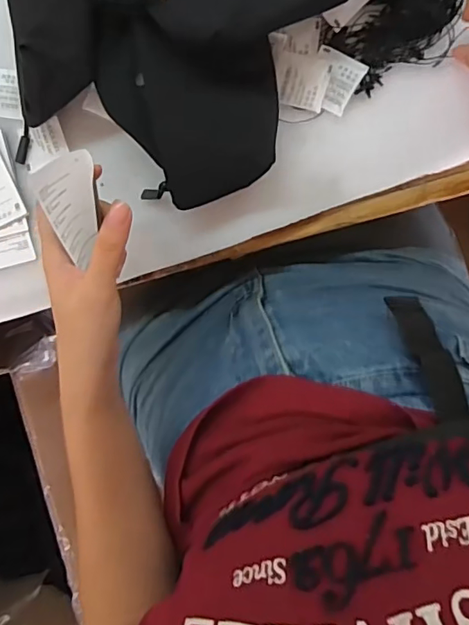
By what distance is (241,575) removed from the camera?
0.266 meters

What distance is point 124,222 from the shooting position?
30.5 cm

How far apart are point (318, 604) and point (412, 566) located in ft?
0.142

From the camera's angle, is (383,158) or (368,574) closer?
(368,574)

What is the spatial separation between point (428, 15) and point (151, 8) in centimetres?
20.9

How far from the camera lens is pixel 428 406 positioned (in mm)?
341

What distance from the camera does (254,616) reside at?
252 millimetres

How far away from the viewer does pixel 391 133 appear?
391mm

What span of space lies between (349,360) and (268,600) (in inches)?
6.30

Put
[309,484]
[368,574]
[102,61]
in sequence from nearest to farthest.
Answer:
[368,574]
[309,484]
[102,61]

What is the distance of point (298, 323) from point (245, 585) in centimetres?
18.3

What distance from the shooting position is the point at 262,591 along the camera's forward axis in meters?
0.258

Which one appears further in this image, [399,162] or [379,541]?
[399,162]

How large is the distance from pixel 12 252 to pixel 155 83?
0.688ft

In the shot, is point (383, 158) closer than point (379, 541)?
No

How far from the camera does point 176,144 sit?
0.347m

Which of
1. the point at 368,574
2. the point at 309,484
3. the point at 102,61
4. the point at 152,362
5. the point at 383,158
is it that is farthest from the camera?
the point at 152,362

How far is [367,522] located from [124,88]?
303mm

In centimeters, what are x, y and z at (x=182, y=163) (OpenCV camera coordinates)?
(-3.8, -11.0, 35.4)

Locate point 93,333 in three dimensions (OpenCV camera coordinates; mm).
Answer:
(-91, 11, 325)

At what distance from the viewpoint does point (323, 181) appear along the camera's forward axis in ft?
1.324

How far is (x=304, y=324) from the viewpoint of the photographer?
395 mm

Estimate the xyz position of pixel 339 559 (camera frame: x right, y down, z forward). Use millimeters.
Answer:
(45, 106, 258)
